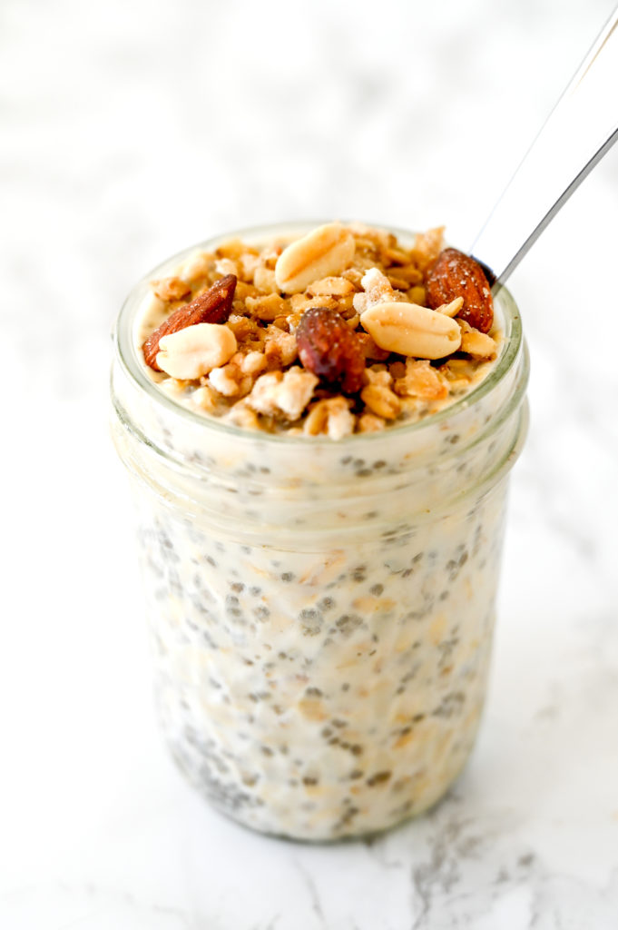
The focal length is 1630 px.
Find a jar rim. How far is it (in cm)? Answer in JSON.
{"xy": [285, 437], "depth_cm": 25.0}
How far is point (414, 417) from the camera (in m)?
0.26
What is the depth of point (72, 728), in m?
0.33
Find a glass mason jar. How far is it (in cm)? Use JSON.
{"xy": [320, 591], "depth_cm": 26.6}
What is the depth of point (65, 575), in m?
0.37
